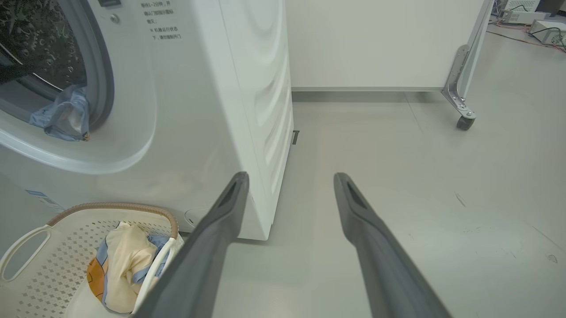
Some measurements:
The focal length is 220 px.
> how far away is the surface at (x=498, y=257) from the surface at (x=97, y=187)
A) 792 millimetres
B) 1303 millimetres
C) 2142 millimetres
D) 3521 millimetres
A)
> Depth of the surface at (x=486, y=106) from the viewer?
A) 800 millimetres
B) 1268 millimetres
A)
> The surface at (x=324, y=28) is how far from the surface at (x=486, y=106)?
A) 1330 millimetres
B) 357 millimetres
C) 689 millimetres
C)
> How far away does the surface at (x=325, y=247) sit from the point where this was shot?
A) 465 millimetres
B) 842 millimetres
A)
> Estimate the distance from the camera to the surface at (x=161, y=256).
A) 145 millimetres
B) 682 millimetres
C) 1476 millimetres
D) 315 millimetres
D)
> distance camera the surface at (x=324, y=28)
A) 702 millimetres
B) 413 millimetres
A)
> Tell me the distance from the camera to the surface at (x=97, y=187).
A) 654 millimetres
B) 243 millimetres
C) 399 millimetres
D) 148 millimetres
C)
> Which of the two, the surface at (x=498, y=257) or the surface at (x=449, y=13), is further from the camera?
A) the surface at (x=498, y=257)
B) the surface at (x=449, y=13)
B)
